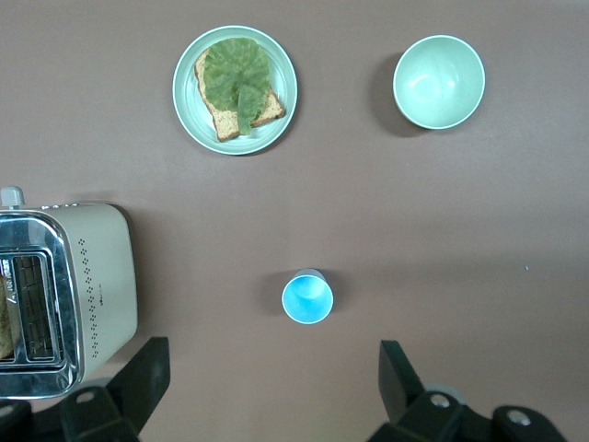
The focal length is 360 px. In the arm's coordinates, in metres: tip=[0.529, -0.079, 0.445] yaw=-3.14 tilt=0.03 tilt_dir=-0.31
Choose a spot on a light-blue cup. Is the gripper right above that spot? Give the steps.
Light-blue cup: at (307, 296)
Going straight down, the gripper lands at: (299, 240)
Error right in the image ≈ 0.013 m
Error up in the image ≈ -0.094 m
Image right, in the arm's axes = (cos(yaw), sin(yaw)) = (cos(-3.14), sin(-3.14)) = (-1.000, -0.002)
Image up, in the arm's axes = (-sin(yaw), cos(yaw)) = (0.002, -1.000)
Move = error right · image right + error up · image up = 0.013 · (-1.000, -0.002) + (-0.094) · (0.002, -1.000) = (-0.013, 0.094) m
Goal = tip + move = (0.529, -0.079) + (-0.013, 0.094) = (0.516, 0.015) m
Length of the move = √((-0.013)² + 0.094²) = 0.095 m
Lined up (within 0.02 m)? 0.095 ≥ 0.02, so no
